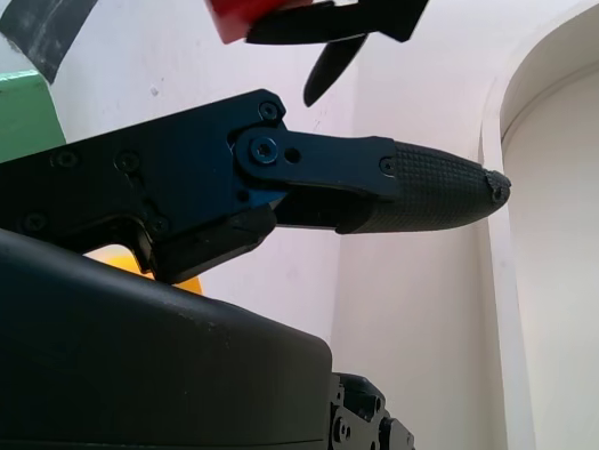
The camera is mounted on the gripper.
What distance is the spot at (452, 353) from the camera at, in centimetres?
77.6 centimetres
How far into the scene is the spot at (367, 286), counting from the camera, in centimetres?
86.4 centimetres
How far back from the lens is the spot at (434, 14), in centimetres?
126.3 centimetres
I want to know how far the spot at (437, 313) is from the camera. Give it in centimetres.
81.7 centimetres
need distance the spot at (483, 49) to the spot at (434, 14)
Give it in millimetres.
202 millimetres
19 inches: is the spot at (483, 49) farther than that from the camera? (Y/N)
Y
